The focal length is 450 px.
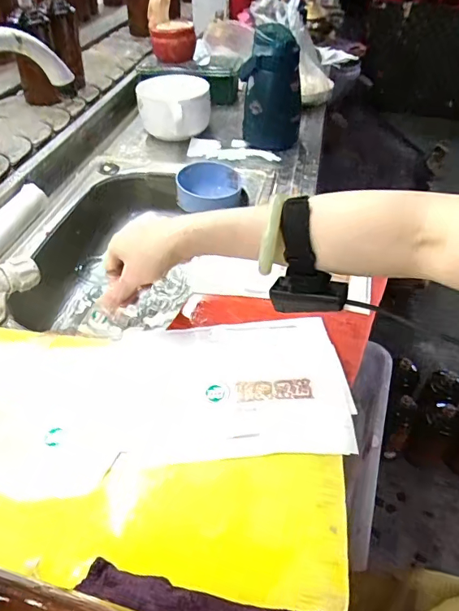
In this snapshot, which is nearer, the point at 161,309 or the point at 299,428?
the point at 299,428

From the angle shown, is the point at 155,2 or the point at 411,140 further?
the point at 411,140

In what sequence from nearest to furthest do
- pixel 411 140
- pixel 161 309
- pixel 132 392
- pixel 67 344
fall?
pixel 132 392
pixel 67 344
pixel 161 309
pixel 411 140

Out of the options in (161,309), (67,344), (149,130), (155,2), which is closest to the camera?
(67,344)

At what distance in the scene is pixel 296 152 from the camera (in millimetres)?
859

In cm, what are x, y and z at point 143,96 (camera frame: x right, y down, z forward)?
(-16.5, -40.2, 86.2)

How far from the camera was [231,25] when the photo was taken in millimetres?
1190

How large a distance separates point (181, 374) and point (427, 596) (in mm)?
317

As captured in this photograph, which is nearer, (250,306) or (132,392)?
(132,392)

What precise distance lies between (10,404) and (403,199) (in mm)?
411

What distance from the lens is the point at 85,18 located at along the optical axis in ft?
4.792

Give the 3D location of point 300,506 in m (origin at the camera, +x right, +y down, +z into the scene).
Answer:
(0.058, 0.163, 0.372)

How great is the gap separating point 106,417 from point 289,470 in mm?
175

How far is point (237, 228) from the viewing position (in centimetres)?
42.0

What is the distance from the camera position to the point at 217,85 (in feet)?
3.447

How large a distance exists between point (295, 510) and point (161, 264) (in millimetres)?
255

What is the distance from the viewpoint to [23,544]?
35.9 centimetres

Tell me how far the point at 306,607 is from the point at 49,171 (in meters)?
0.727

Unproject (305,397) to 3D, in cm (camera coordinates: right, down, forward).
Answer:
(7.5, 9.0, 44.5)

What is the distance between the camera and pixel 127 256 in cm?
47.3

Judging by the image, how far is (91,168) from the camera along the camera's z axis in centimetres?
83.0

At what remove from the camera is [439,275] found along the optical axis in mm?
351

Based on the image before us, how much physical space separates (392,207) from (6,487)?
1.304 ft
